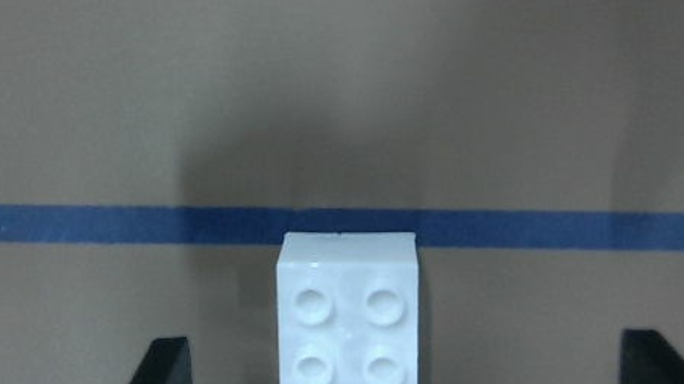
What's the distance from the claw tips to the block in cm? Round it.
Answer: about 2 centimeters
